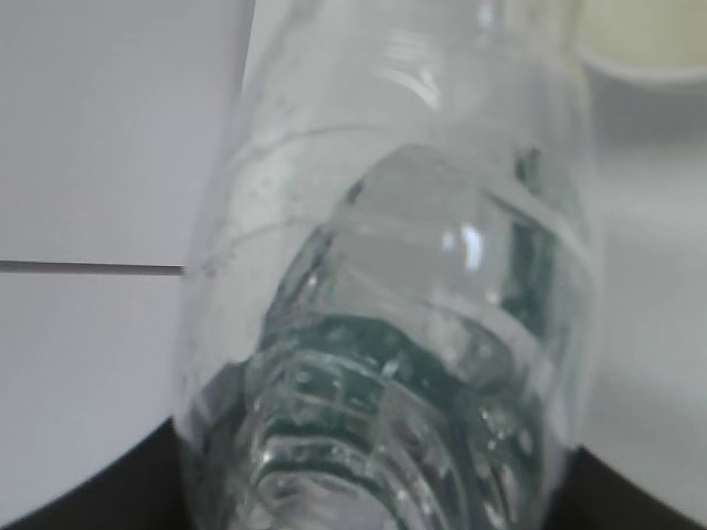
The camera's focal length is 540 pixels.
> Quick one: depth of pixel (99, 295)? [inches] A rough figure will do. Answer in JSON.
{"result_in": 15}
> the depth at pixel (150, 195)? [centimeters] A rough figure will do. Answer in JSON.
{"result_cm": 41}
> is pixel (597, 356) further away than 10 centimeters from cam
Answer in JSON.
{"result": true}
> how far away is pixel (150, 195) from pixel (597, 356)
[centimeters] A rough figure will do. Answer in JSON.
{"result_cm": 32}
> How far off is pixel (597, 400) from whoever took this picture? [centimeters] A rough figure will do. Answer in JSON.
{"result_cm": 23}
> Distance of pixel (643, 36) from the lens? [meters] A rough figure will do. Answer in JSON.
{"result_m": 0.23}
